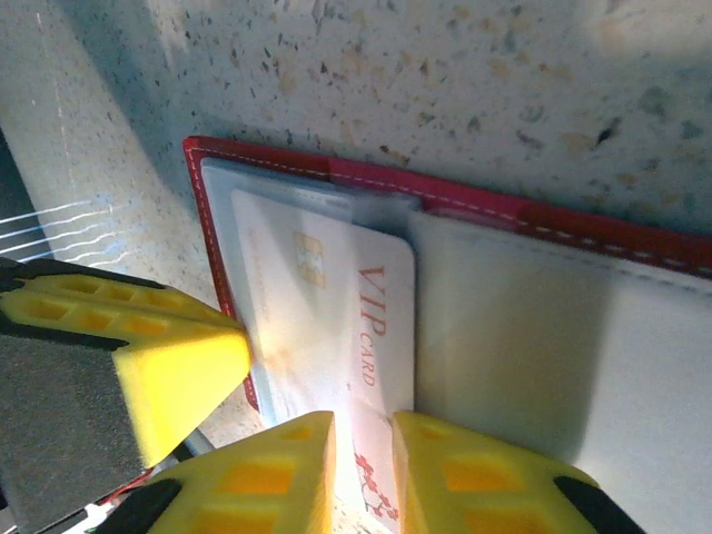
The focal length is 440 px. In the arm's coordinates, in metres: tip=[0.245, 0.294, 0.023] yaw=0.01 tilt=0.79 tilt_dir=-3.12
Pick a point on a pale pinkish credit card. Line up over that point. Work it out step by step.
Pale pinkish credit card: pixel (334, 300)
Where the gripper would land: (378, 422)
Offset right in the picture ≈ -0.012 m
Offset up in the picture ≈ 0.026 m
Picture right, in the arm's axes = (cos(yaw), sin(yaw)) = (cos(0.01), sin(0.01)) = (1.000, 0.010)
Picture up, in the arm's axes = (-sin(yaw), cos(yaw)) = (-0.010, 1.000)
Move = offset right × picture right + offset up × picture up = -0.012 × (1.000, 0.010) + 0.026 × (-0.010, 1.000) = (-0.012, 0.026) m
New position = tip + move = (0.245, 0.294) + (-0.012, 0.026) = (0.233, 0.320) m
Length of the move = √((-0.012)² + 0.026²) = 0.029 m
Lined up already (within 0.02 m)? 0.029 ≥ 0.02, so no
